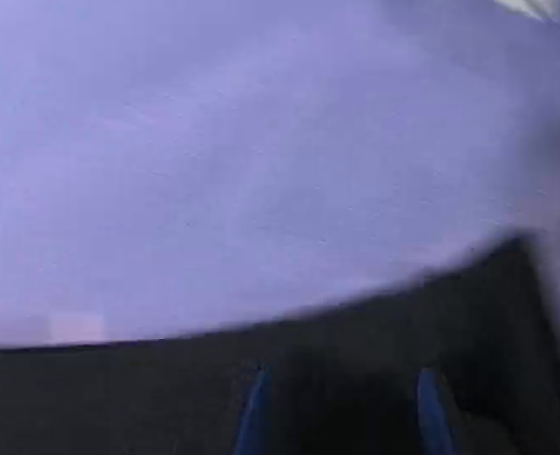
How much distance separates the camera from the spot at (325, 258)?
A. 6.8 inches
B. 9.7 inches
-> A. 6.8 inches
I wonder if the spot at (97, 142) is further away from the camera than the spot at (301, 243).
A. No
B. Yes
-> B. Yes
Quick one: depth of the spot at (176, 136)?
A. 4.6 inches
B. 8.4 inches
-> B. 8.4 inches
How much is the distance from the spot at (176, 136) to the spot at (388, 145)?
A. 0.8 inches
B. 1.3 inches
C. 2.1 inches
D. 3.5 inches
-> D. 3.5 inches
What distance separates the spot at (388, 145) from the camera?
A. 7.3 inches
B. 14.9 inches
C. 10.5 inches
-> A. 7.3 inches
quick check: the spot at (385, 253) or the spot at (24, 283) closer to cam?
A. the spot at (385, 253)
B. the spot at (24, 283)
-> A. the spot at (385, 253)
